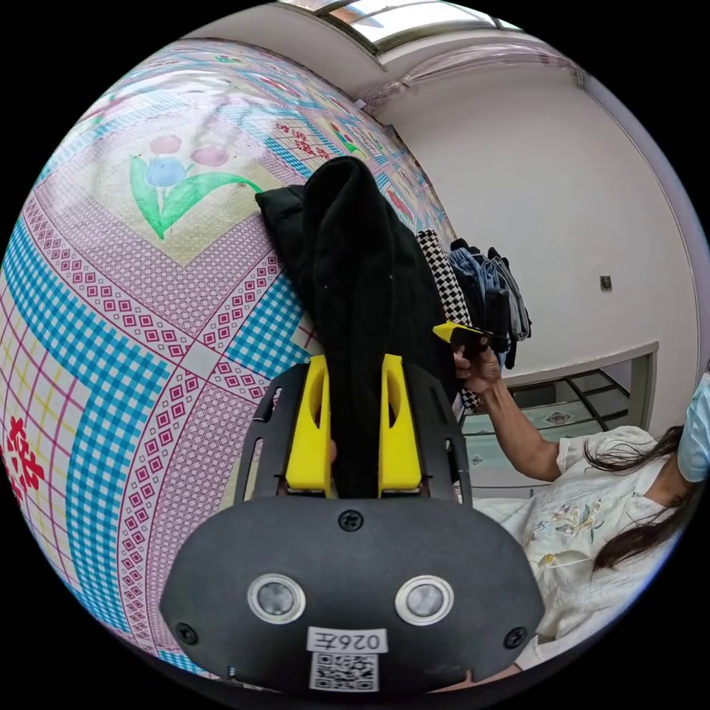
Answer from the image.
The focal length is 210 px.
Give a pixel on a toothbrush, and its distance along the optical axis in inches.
I can't tell, because I don't see any toothbrush.
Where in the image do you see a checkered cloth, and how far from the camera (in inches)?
(443, 276), 19.5 inches
